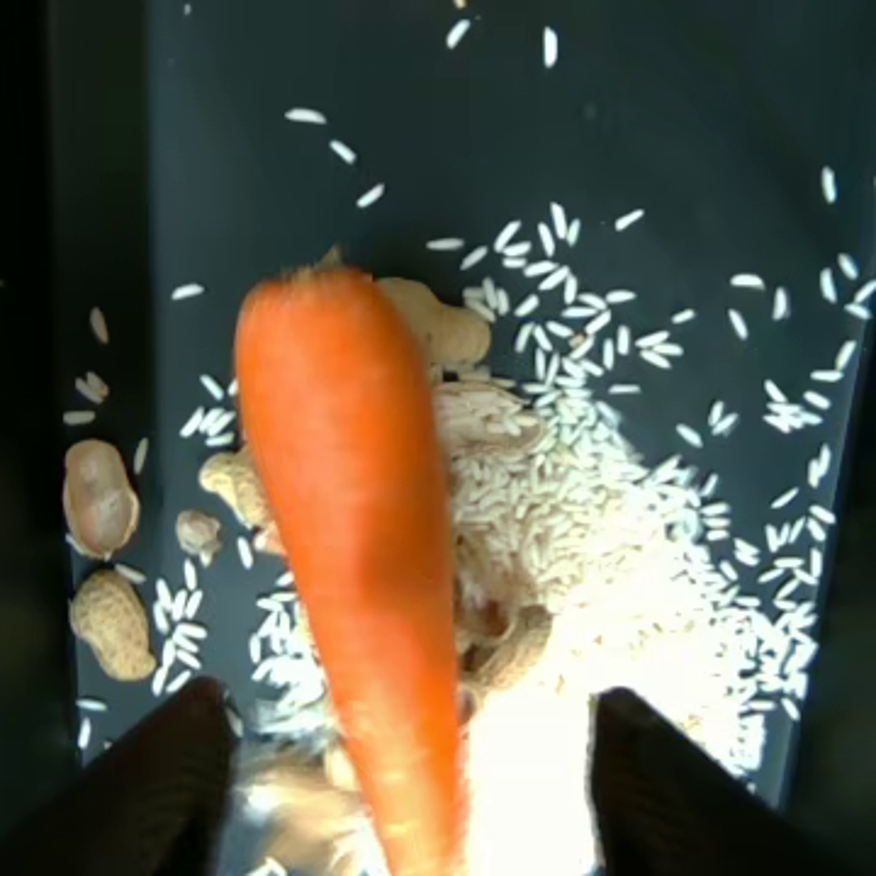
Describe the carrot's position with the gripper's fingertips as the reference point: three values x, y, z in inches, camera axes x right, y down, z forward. (-0.5, -1.7, 1.1)
